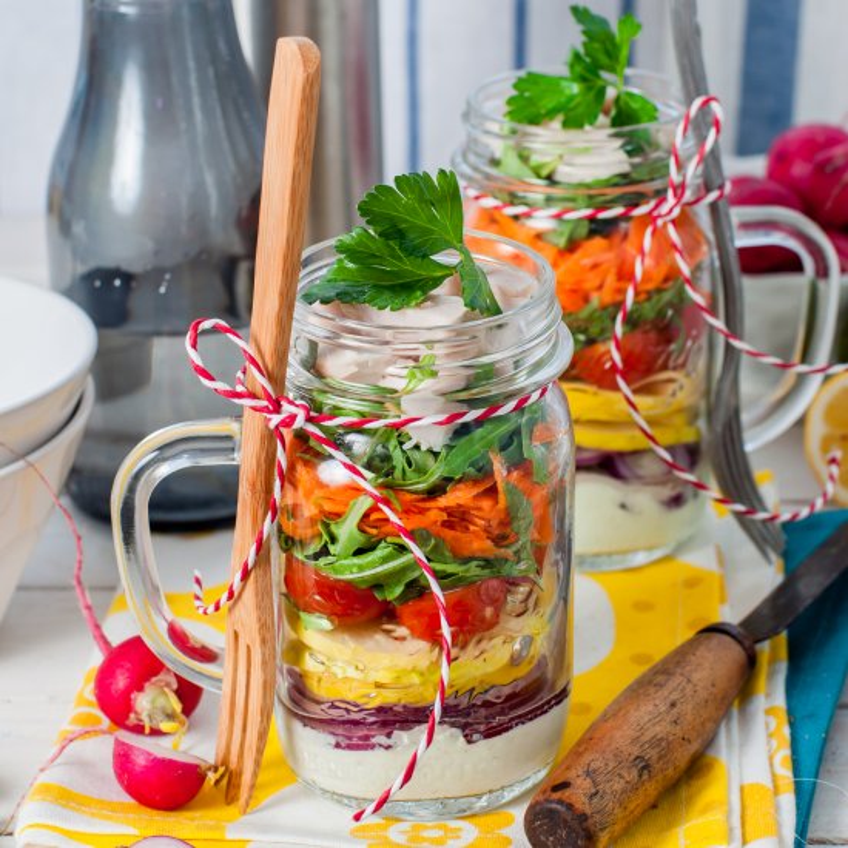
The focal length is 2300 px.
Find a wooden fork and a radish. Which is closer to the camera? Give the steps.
Wooden fork: at (255, 427), depth ≈ 53.1 cm
Radish: at (131, 673), depth ≈ 59.0 cm
Comparison: 53.1 < 59.0
Closer to the camera: wooden fork
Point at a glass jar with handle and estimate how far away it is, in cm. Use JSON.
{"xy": [376, 575], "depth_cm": 52.3}
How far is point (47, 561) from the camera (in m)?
0.69
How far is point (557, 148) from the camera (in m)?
0.64
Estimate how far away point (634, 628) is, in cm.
64.2
